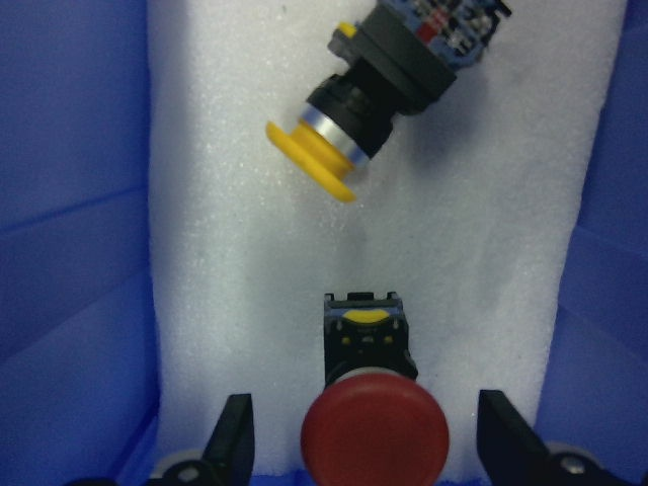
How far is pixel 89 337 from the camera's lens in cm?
15.2

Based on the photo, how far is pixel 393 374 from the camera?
0.395ft

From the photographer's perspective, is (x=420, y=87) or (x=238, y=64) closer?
(x=420, y=87)

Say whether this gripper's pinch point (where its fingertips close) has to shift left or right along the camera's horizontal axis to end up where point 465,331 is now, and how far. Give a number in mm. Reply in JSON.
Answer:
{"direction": "right", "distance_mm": 44}

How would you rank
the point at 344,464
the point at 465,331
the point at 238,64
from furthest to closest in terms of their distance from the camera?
1. the point at 465,331
2. the point at 238,64
3. the point at 344,464

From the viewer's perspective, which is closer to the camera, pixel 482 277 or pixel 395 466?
pixel 395 466

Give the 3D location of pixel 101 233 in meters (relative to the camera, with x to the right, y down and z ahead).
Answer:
(-0.073, -0.004, 0.153)

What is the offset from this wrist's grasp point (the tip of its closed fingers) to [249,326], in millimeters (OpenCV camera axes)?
(-44, -24, 31)

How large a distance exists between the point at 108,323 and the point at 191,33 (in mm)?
108

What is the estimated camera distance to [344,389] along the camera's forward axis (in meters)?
0.117

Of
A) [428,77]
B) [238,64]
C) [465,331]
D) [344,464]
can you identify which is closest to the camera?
[344,464]

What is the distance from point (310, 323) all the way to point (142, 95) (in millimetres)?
108

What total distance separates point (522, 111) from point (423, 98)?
0.052 m

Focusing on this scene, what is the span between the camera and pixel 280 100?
174mm

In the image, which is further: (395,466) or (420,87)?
(420,87)

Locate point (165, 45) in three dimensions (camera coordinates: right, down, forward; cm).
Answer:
(-5.9, -7.3, 17.1)

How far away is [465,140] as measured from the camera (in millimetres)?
177

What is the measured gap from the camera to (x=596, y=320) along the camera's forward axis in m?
0.167

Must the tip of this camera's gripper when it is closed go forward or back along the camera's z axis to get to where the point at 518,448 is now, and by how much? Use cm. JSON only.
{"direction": "back", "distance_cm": 4.2}

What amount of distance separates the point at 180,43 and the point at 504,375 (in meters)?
0.184

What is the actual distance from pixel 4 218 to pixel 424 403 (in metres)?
0.109

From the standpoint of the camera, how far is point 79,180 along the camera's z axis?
13.8cm

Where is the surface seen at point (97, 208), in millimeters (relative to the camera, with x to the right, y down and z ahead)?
(-72, -12, 148)

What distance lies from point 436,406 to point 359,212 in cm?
8.4

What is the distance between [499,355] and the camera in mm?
196

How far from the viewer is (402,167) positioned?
0.179m

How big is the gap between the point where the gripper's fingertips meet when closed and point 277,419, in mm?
55
